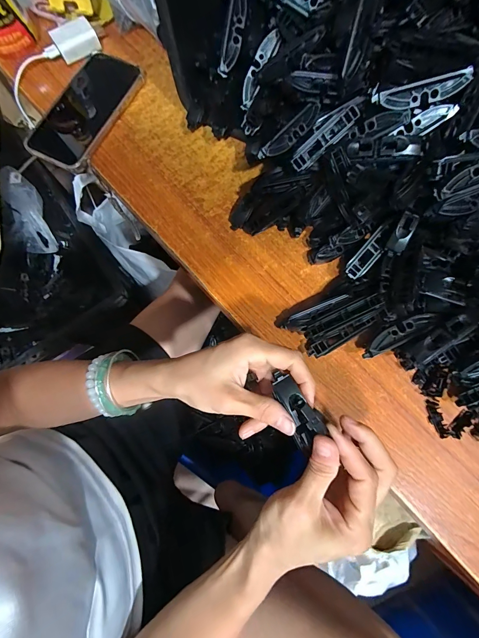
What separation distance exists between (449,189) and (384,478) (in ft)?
0.76

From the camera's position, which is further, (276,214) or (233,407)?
(276,214)

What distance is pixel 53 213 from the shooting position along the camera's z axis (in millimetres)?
773

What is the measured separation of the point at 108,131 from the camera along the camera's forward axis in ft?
1.30

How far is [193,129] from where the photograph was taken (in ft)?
1.28

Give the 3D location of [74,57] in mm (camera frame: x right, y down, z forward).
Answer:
(-220, -350, 418)

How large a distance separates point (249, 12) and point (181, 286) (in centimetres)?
35.3

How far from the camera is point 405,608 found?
69.8 centimetres

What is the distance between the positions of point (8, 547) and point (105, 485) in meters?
0.15

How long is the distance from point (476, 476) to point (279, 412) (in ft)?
0.71

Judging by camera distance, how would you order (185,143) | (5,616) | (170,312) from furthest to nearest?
1. (170,312)
2. (185,143)
3. (5,616)

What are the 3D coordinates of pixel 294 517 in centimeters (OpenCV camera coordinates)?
(3.7, 13.3, 19.9)

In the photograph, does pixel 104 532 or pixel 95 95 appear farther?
pixel 95 95

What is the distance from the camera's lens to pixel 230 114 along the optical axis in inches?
14.04

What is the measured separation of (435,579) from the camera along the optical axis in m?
0.74

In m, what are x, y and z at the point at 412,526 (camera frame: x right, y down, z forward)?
(0.332, 0.397, 0.563)

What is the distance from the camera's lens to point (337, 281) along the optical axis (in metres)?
0.33

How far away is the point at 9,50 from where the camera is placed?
424mm

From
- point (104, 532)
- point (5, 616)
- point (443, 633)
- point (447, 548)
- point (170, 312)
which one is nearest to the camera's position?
point (5, 616)

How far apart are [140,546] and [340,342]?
11.92 inches

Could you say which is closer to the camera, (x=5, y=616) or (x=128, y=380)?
(x=5, y=616)

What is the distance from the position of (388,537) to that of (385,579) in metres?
0.16

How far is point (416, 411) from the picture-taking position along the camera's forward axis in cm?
29.4
